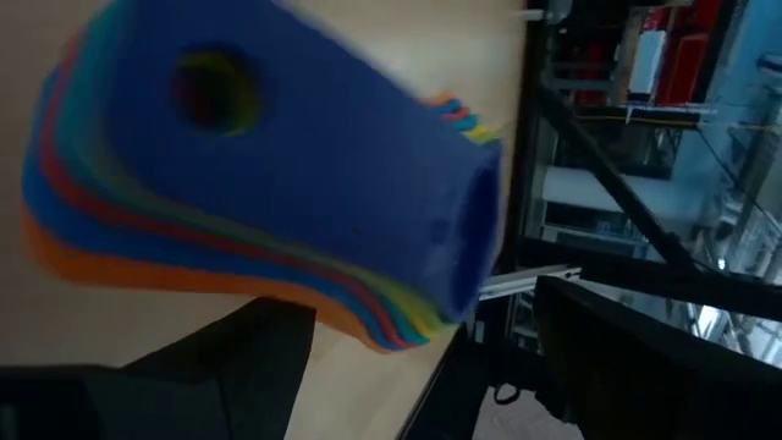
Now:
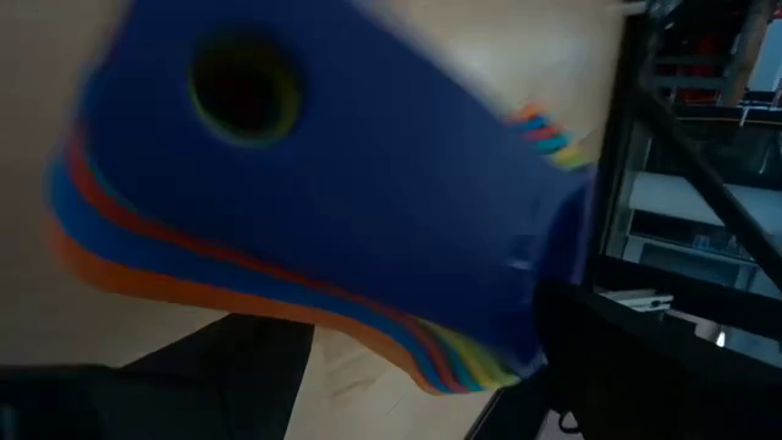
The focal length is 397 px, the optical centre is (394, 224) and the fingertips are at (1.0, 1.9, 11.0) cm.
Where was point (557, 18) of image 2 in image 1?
[469, 23]
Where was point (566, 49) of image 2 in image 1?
[478, 49]
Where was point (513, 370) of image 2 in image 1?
[450, 319]
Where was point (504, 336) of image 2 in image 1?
[439, 285]
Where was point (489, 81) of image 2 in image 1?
[412, 76]
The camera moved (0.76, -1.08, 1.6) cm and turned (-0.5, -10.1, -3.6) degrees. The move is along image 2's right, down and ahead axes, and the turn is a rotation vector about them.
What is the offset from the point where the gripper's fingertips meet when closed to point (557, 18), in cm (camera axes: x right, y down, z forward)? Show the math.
Match in image 1: (469, 23)
Lens distortion: small
With the camera's turn undone = (469, 23) rotated by (0.5, 10.1, 3.6) degrees = (559, 15)
Shift in y = 15 - 18 = -3 px, too small to triangulate
Depth by eye ≈ 26.2 cm
Right of the camera ≈ 10.9 cm
Down from the camera ≈ -13.7 cm
From the fingertips = (right, down, depth) - fingertips = (10.9, -13.7, 26.2) - (1.0, 1.9, 11.0) = (9.9, -15.6, 15.2) cm
Would the fingertips close on that exact spot? no
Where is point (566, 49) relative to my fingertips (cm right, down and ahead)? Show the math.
Match in image 1: (478, 49)
Lens distortion: small
With the camera's turn undone = (478, 49) rotated by (0.5, 10.1, 3.6) degrees = (567, 43)
Shift in y = 43 - 49 = -6 px, too small to triangulate
Depth by eye ≈ 29.0 cm
Right of the camera ≈ 12.7 cm
Down from the camera ≈ -12.9 cm
From the fingertips = (right, down, depth) - fingertips = (12.7, -12.9, 29.0) - (1.0, 1.9, 11.0) = (11.7, -14.8, 18.0) cm
Would the fingertips close on that exact spot? no
